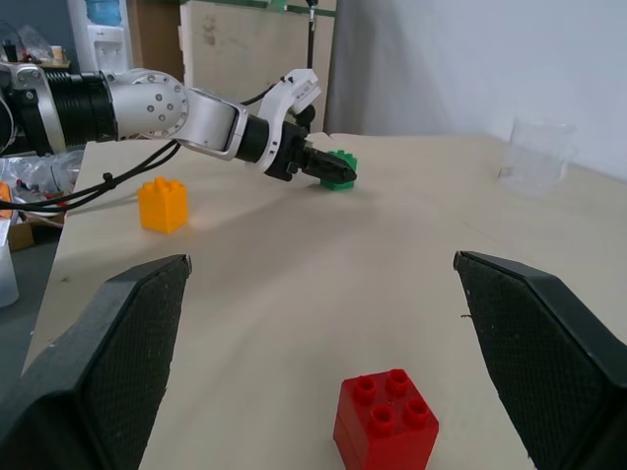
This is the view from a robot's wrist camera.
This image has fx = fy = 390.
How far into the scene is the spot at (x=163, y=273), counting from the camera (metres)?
About 0.082 meters.

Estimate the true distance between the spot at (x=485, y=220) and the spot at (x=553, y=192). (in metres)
About 0.191 meters.

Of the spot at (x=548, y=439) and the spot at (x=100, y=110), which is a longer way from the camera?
The spot at (x=100, y=110).

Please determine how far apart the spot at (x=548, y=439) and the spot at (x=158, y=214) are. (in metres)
About 0.328 meters.

